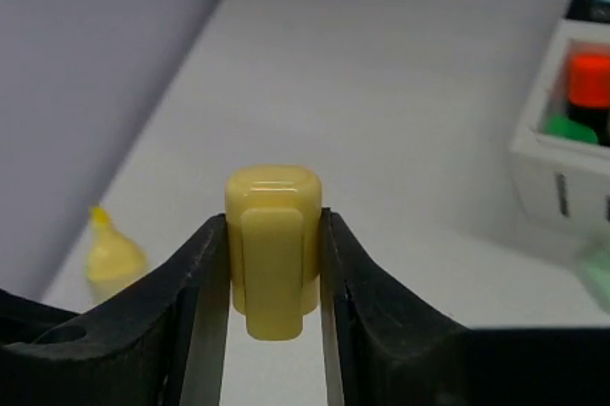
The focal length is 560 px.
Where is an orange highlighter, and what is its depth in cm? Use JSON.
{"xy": [592, 73], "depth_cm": 37.7}
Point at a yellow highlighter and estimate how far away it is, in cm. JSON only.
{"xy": [272, 200], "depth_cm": 13.0}
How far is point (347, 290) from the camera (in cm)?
9.3
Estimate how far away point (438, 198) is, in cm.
50.8
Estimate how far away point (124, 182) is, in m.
0.697
